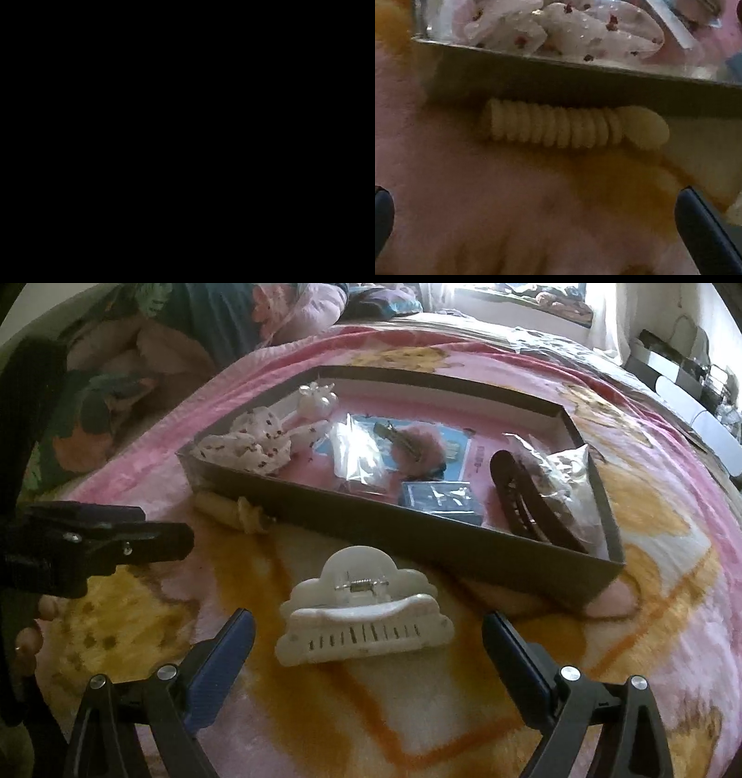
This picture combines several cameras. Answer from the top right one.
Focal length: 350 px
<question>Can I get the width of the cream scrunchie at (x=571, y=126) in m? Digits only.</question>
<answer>0.017</answer>
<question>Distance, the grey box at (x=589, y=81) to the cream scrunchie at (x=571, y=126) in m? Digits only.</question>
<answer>0.022</answer>
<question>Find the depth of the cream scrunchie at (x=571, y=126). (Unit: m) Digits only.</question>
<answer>0.142</answer>
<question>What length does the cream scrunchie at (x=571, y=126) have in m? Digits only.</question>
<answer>0.079</answer>
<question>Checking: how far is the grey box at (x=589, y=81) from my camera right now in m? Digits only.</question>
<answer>0.132</answer>
